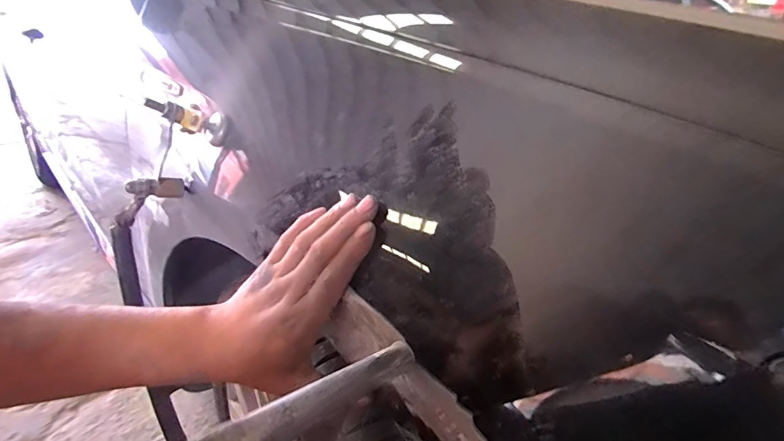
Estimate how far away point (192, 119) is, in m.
0.433
